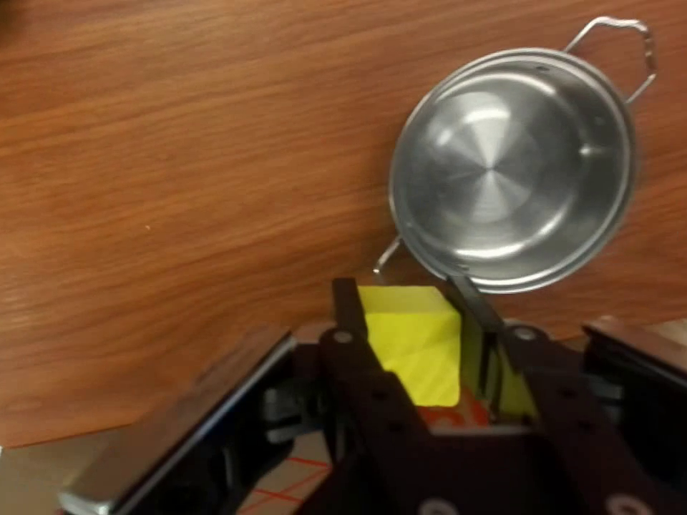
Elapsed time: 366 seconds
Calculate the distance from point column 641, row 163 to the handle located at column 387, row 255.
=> About 4.9 in.
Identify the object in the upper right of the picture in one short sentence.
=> It is a metal pot with two handles.
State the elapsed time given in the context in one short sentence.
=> The elapsed time is 366 seconds.
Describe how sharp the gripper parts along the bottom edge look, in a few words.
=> Somewhat blurry
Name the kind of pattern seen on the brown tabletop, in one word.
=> Woodgrain
